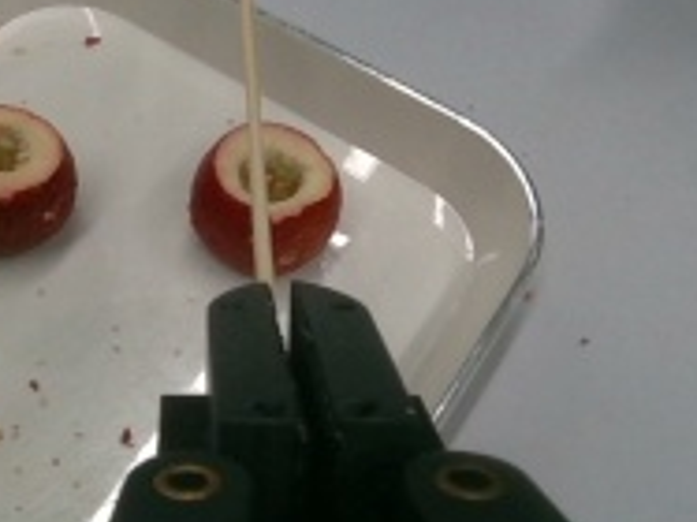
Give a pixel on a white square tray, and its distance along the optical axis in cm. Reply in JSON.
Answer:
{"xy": [452, 158], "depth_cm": 19.0}

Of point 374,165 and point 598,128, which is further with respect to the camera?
point 598,128

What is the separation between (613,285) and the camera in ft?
0.64

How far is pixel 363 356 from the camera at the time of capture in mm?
87

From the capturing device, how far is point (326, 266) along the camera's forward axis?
17.8cm

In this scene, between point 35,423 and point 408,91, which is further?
point 408,91

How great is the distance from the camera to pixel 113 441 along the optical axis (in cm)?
14.5

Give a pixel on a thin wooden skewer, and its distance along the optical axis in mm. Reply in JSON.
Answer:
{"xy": [251, 121], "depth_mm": 162}

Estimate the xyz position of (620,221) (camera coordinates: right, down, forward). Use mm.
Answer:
(62, -9, 205)

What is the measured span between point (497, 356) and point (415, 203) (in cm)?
4.0

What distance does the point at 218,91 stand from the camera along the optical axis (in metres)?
0.20

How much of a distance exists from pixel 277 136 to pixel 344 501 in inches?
4.23

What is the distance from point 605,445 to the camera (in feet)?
0.56

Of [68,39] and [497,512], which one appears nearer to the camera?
[497,512]

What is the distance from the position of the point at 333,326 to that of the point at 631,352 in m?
0.11

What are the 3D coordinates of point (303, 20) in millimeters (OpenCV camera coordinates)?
(-13, -65, 226)

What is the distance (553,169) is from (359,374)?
14.1 cm

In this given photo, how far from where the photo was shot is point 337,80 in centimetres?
19.4

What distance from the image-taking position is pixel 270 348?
88mm
